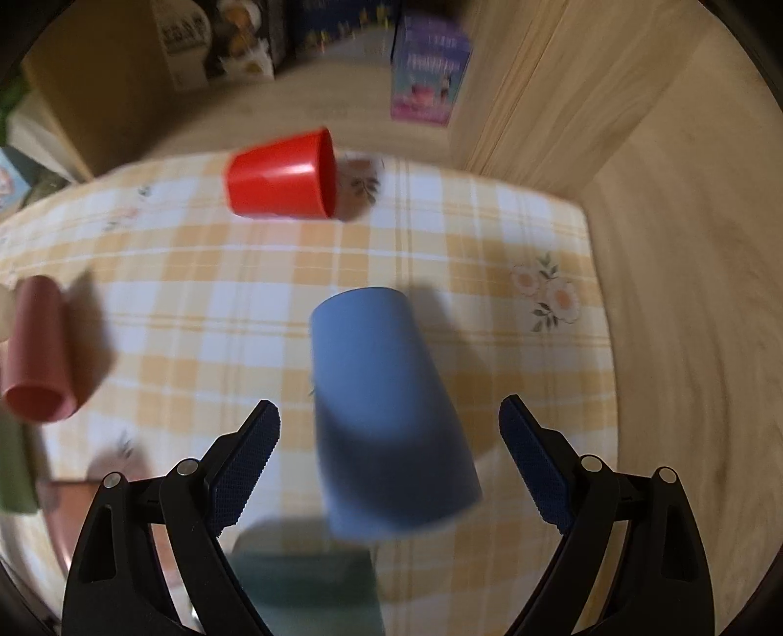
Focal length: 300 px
toward the blue cup @ (395, 462), the camera-relative depth direction for the red cup @ (287, 177): closer
the on-screen vertical direction for getting the red cup @ (287, 177) to the blue cup @ (395, 462) is down
